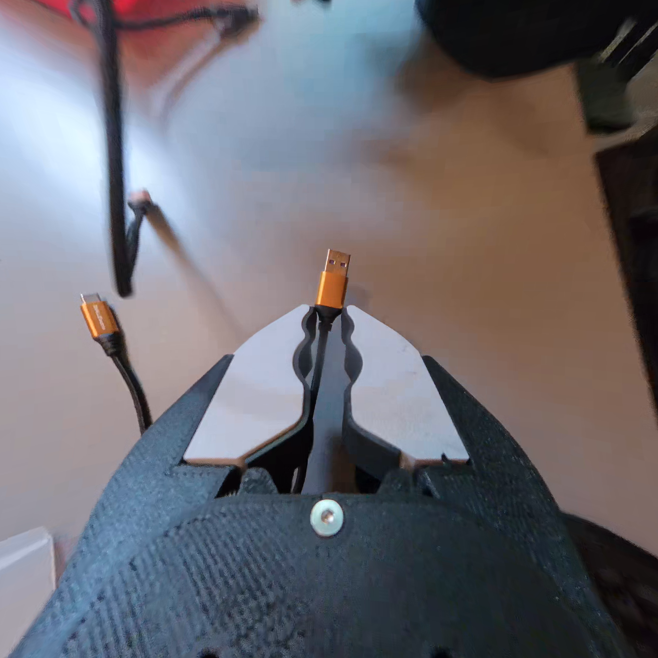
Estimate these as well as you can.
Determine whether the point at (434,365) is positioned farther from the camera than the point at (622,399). nope
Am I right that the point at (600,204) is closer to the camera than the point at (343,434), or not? nope
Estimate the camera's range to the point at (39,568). 12.6 cm
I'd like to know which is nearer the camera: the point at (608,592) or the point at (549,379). the point at (608,592)
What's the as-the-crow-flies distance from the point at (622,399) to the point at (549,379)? 4.7 cm
